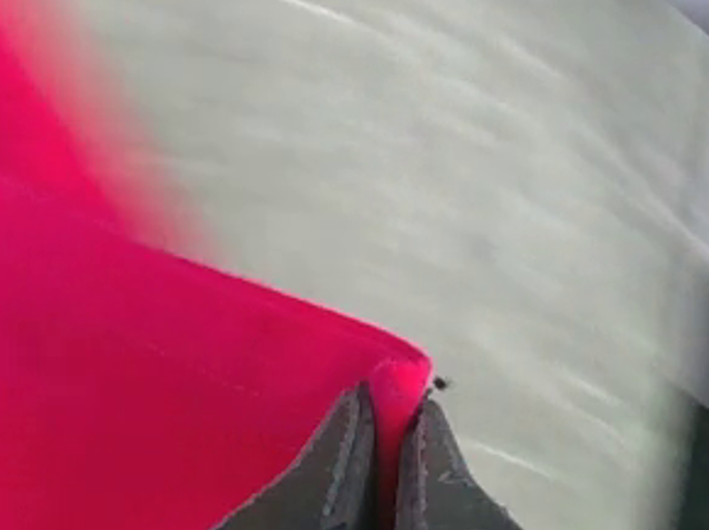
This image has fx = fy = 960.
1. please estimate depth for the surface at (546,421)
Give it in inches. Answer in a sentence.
Along the camera's viewing axis, the surface at (546,421) is 17 in out.
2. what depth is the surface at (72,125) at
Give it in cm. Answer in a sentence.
The depth of the surface at (72,125) is 36 cm.
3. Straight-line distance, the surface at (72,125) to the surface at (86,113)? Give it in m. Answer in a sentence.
In the real scene, the surface at (72,125) and the surface at (86,113) are separated by 0.01 m, point to point.
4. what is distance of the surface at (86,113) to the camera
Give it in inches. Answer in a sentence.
The surface at (86,113) appears at a camera distance of 15 in.
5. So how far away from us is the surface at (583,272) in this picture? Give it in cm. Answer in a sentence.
The surface at (583,272) lies at roughly 48 cm from the camera.
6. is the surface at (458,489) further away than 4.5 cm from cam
yes
